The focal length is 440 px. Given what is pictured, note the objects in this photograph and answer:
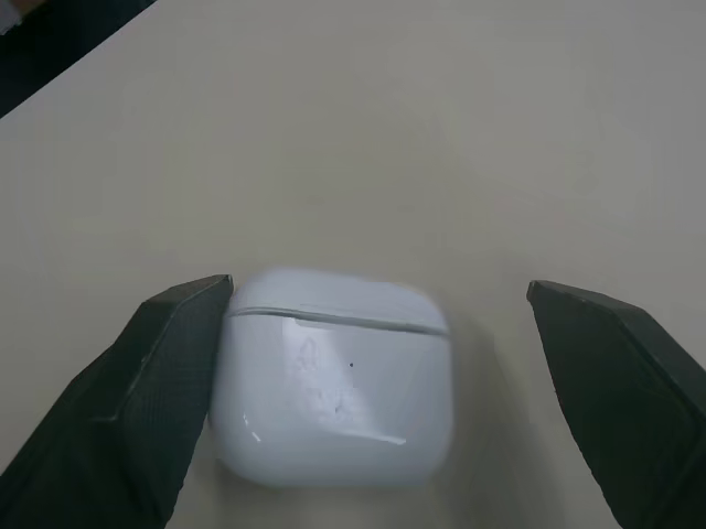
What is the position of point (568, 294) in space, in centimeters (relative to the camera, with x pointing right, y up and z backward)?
(4.1, -0.5, -8.3)

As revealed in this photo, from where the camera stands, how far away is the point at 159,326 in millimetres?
65

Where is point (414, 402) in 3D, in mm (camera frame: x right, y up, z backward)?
(11, -25, -81)

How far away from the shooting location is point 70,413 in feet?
0.179

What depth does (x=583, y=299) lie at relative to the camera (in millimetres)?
78

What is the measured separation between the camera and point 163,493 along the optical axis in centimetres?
6.4

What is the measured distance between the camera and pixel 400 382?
0.268 ft

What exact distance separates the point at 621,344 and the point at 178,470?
0.235 ft

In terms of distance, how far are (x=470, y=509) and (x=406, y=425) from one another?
24 mm

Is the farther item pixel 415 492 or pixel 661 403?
pixel 415 492

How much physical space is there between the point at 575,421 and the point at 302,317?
0.054 m

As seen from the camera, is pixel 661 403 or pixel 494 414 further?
pixel 494 414

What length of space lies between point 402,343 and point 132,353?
0.155ft

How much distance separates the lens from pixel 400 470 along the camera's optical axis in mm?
78

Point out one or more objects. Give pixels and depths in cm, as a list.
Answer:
- small rounded white case (337,380): 7.9 cm

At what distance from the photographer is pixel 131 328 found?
0.065 metres

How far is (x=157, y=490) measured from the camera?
0.062 m
